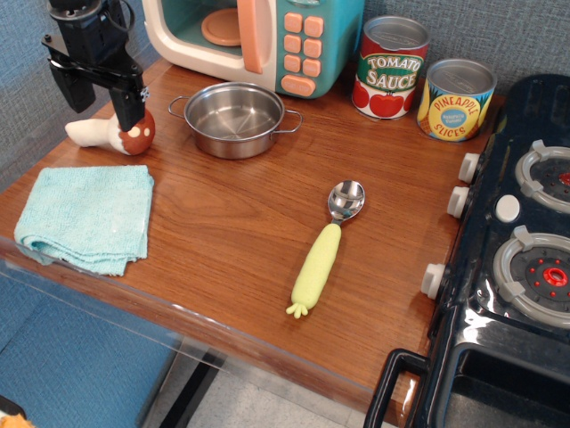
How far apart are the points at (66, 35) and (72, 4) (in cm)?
3.3
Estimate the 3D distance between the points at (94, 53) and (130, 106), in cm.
5.1
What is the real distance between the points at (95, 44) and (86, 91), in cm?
8.1
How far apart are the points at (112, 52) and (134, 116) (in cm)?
5.9
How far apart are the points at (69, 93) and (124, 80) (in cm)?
6.8
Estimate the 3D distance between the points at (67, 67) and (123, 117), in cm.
6.5
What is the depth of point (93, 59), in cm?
43.8
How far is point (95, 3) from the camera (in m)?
0.420
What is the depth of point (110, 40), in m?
0.447
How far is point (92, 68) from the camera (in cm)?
44.5
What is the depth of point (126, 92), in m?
0.450
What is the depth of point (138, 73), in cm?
43.9
